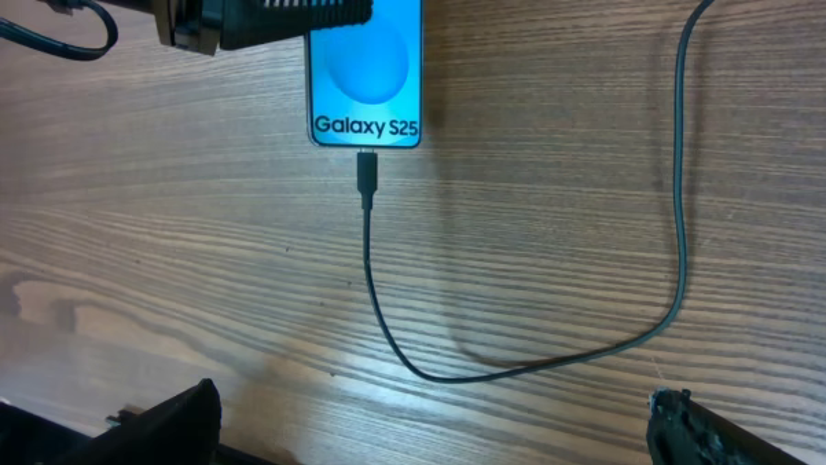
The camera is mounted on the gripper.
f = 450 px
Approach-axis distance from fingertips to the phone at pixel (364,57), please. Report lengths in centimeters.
19.8
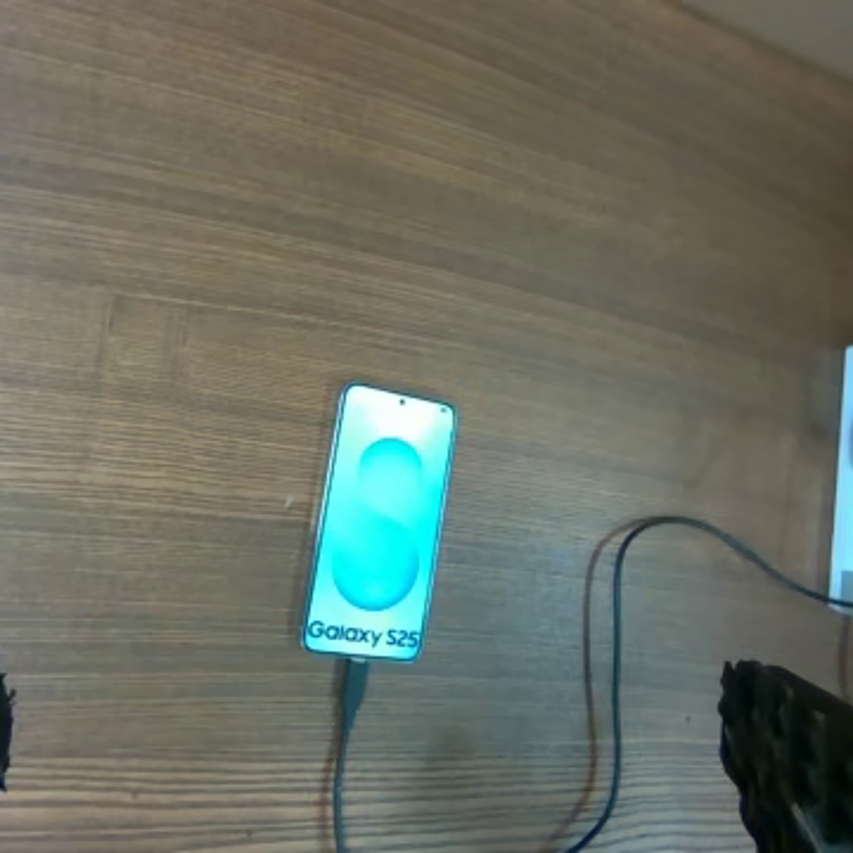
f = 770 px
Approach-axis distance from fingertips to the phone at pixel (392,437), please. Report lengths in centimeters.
30.9
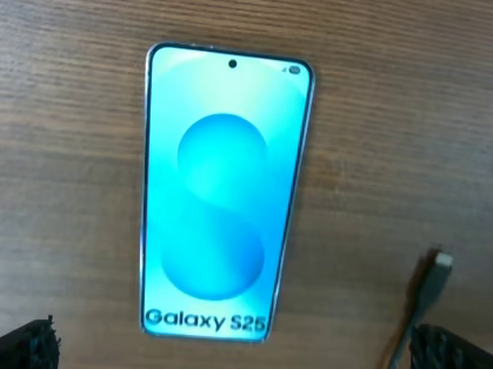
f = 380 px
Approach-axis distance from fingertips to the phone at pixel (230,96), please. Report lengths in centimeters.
9.5
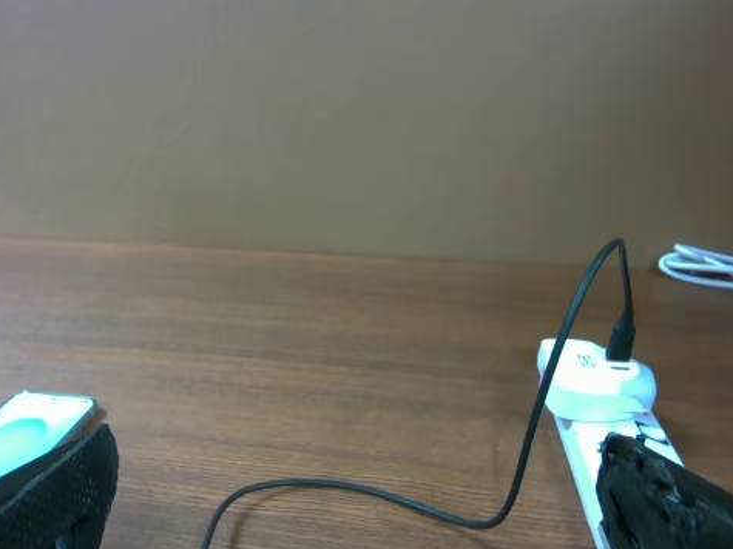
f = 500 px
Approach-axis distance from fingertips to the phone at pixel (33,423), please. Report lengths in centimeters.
20.0
